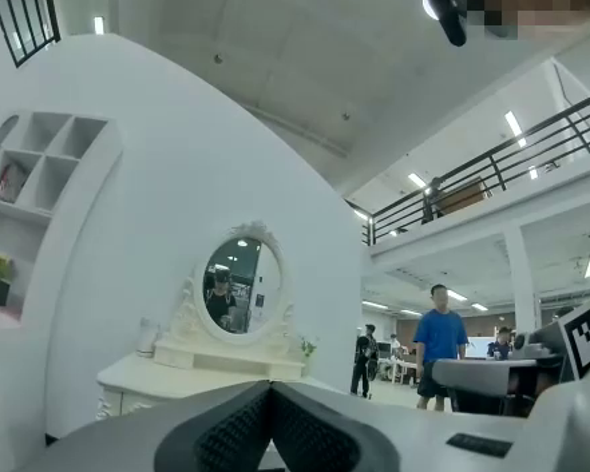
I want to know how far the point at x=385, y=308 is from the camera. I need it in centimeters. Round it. Close to 571 cm.
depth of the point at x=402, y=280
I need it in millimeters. Somewhere near 4609 mm.
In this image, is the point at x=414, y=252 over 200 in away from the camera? no
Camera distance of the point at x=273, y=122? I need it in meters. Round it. Around 4.95 m.
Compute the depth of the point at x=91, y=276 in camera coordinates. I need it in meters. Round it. I'd say 0.74 m.
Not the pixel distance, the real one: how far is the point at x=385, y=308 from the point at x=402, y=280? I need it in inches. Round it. 62 in or so.
